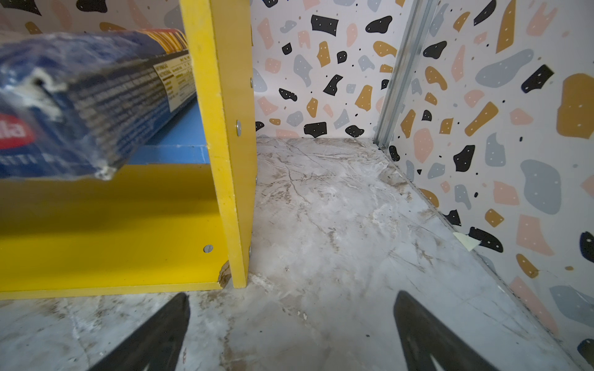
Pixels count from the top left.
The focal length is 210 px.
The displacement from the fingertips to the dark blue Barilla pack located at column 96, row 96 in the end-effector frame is 3 in left, 3 in up and 1 in forward.
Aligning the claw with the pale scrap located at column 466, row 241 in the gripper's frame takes 9 in right and 4 in down.
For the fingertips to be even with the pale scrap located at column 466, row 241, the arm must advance 6 in.
